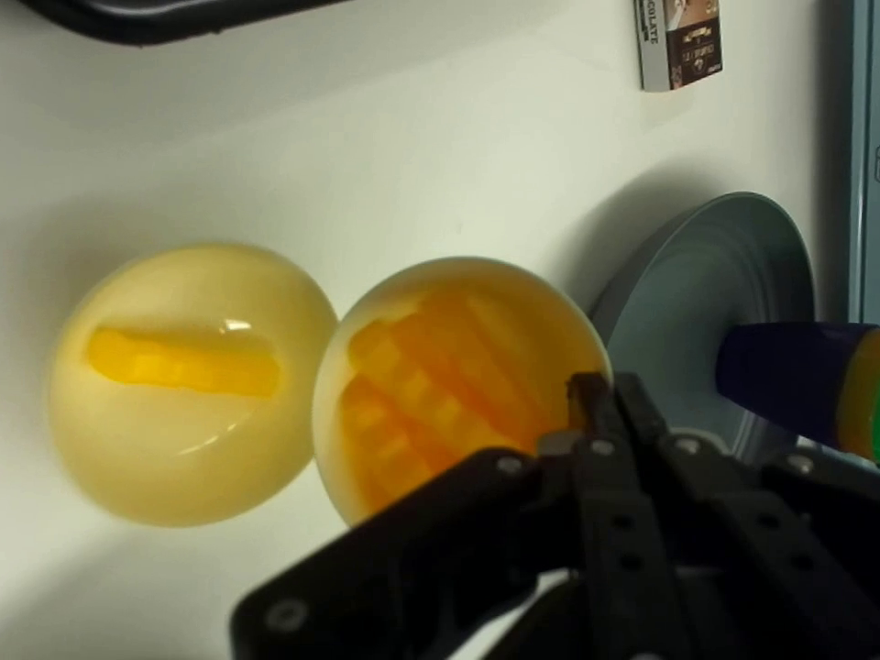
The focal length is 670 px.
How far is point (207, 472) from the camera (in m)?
0.199
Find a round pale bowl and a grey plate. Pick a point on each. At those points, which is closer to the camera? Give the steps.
Round pale bowl: at (465, 319), depth ≈ 16.6 cm
Grey plate: at (714, 276), depth ≈ 42.4 cm
Comparison: 16.6 < 42.4
Answer: round pale bowl
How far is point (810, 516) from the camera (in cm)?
11.4
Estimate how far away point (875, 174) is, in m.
0.457
